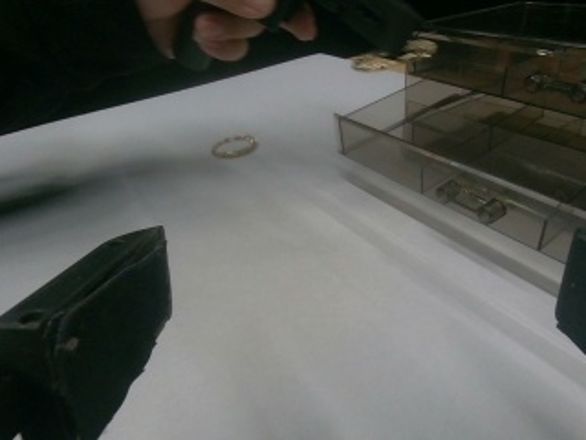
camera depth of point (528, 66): 21.3 cm
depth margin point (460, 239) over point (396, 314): 3.9 cm
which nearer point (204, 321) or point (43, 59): point (204, 321)
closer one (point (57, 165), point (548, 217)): point (548, 217)
